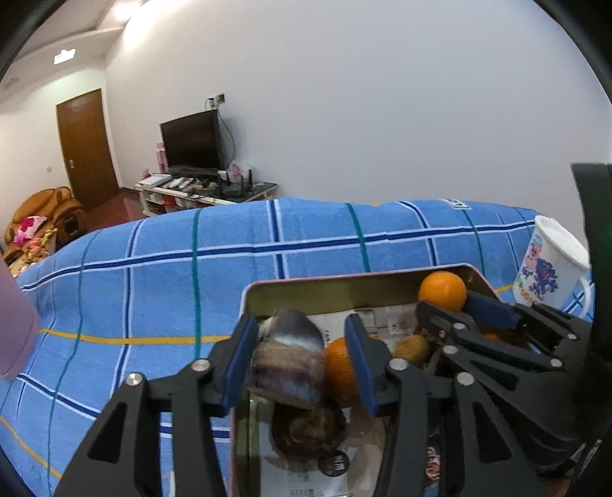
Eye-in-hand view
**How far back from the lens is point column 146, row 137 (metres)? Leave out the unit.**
2.01

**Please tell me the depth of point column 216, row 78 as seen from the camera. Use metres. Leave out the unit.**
1.22

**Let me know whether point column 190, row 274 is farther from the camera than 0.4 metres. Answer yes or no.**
no

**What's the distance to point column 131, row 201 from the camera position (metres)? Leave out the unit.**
2.82

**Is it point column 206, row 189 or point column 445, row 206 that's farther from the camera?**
point column 206, row 189

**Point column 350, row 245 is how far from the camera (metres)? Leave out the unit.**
0.21

